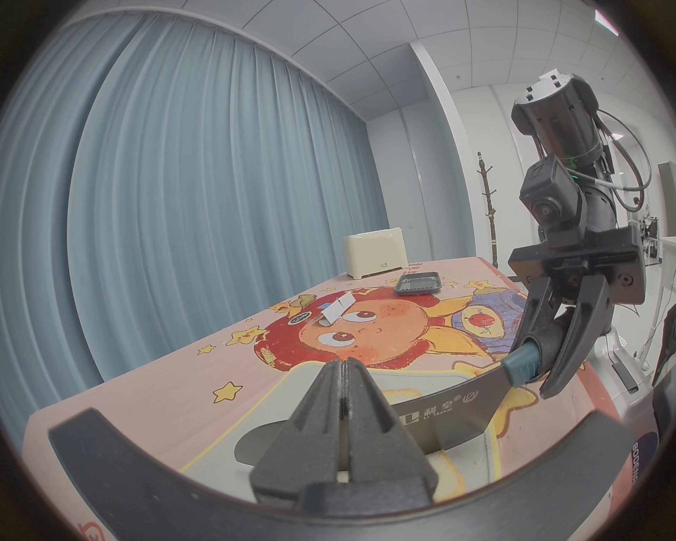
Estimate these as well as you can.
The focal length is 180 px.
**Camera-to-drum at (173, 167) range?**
I can't find the drum in this picture.

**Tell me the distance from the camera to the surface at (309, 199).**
around 135 cm

